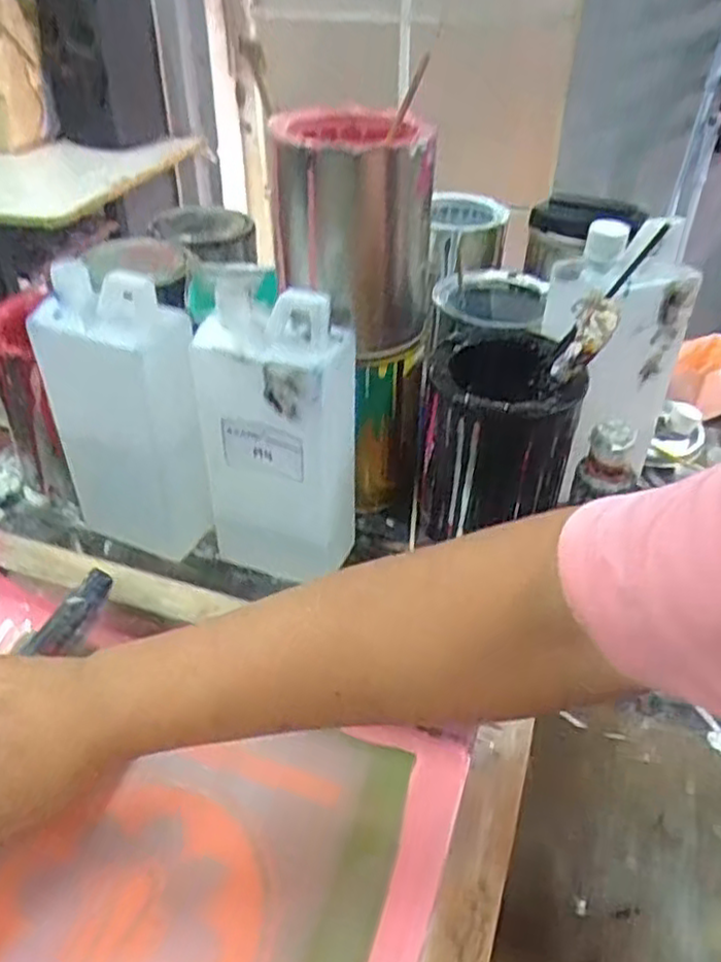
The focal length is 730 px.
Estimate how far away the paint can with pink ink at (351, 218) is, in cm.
49.7
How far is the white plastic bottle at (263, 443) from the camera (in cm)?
51.3
